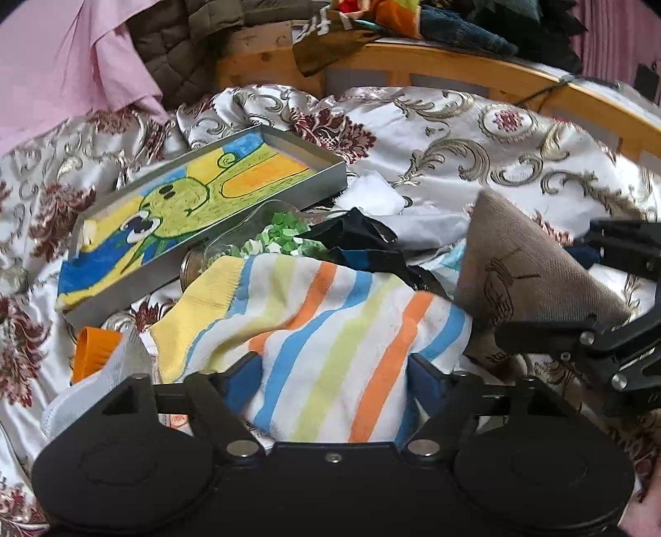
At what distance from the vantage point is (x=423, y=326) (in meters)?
0.15

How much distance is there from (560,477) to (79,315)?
352mm

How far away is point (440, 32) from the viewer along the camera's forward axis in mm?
367

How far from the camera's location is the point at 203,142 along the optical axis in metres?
0.49

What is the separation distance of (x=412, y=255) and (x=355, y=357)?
0.414 ft

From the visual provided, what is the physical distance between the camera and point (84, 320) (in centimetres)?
23.2

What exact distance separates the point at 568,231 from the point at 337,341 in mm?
326

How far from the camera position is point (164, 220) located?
35.9 centimetres

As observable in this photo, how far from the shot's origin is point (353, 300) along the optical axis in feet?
0.55

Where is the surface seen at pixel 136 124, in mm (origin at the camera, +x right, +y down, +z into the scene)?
(-441, -356, 515)

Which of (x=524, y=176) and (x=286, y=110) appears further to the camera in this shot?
(x=286, y=110)

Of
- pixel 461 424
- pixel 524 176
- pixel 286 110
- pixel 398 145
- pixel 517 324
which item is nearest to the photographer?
pixel 461 424

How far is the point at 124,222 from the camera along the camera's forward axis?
0.38m

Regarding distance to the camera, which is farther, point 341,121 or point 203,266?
point 341,121

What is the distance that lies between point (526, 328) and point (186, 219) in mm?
372

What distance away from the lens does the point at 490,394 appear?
0.08 m

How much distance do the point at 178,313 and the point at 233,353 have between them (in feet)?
0.15

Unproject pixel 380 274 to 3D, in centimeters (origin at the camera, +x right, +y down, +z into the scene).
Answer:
(2.6, -0.6, 17.5)

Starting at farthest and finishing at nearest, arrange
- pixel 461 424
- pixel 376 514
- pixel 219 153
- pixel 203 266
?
pixel 219 153
pixel 203 266
pixel 461 424
pixel 376 514

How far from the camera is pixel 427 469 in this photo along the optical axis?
52 millimetres

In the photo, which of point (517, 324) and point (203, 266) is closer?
point (517, 324)

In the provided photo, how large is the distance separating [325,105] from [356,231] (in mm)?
410

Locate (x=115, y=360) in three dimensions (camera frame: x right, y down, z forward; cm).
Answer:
(-11.1, 3.9, 12.4)
